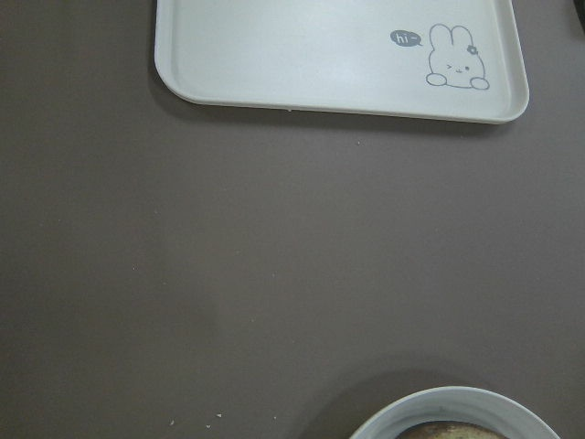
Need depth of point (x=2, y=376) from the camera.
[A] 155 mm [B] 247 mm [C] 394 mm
B

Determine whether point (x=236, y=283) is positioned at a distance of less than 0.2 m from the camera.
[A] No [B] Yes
A

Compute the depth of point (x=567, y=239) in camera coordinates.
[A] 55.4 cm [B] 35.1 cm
B

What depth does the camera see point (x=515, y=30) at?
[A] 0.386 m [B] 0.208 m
A

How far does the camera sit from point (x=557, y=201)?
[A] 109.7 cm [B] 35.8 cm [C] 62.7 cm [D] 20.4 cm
B

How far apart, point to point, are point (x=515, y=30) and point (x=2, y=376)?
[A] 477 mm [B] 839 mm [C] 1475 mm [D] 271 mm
A

